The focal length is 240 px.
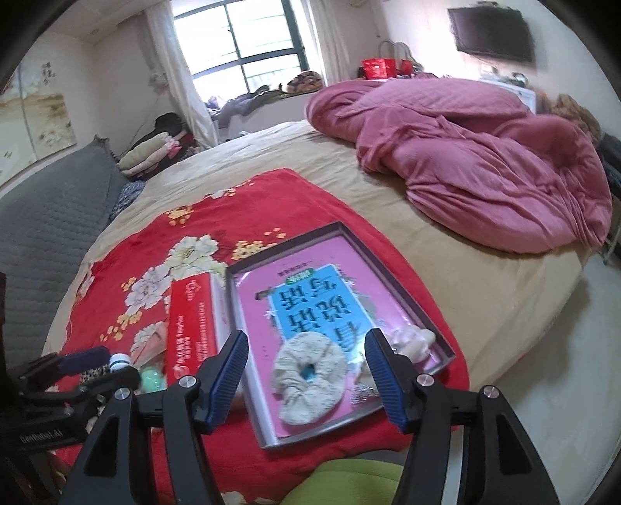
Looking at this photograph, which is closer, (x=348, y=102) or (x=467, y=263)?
(x=467, y=263)

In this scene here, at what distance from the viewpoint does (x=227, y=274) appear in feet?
1.291

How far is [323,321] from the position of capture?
316 mm

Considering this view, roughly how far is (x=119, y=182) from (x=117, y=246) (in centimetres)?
118.8

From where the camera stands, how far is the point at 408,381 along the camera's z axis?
0.076 meters

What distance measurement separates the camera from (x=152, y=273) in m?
0.506

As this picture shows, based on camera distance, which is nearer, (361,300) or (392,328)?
(392,328)

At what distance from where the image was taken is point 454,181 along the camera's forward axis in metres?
0.350

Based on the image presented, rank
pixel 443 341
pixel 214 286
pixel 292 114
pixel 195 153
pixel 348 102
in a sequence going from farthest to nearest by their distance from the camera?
pixel 292 114, pixel 195 153, pixel 348 102, pixel 214 286, pixel 443 341

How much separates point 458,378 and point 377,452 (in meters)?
0.126

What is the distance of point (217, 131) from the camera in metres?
2.288

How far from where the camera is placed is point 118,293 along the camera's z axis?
1.601 feet

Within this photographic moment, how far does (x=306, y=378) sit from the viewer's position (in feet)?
0.802

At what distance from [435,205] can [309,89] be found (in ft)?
9.595

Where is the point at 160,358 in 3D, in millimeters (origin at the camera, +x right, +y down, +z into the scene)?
(-211, 124, 276)

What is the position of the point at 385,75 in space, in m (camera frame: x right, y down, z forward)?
(0.884, -2.239, 1.937)

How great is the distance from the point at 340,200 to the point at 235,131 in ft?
8.593

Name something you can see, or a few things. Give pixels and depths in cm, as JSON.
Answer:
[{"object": "cream fabric scrunchie", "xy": [309, 379], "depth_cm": 24.4}, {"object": "dark-rimmed pink tray", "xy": [443, 345], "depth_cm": 22.5}]
